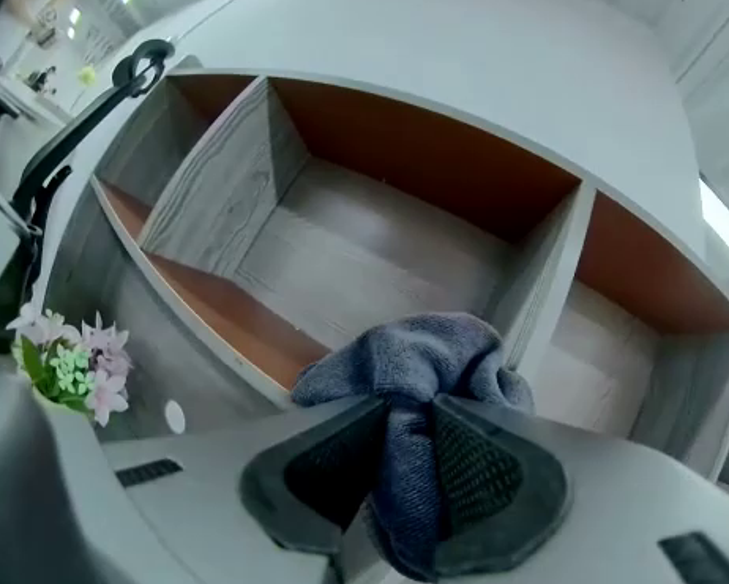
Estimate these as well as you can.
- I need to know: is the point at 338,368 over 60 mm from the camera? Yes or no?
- Yes.
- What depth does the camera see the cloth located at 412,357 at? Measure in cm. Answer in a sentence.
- The estimated depth of the cloth located at 412,357 from the camera is 10.7 cm.
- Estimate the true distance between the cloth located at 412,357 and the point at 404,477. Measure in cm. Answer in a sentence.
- From the cloth located at 412,357 to the point at 404,477 it is 6.0 cm.
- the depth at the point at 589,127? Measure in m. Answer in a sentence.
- The point at 589,127 appears at a camera distance of 0.224 m.
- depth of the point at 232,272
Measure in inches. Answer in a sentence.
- The camera is separated from the point at 232,272 by 12.0 in.
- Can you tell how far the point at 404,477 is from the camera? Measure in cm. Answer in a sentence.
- The point at 404,477 lies at roughly 9.9 cm from the camera.
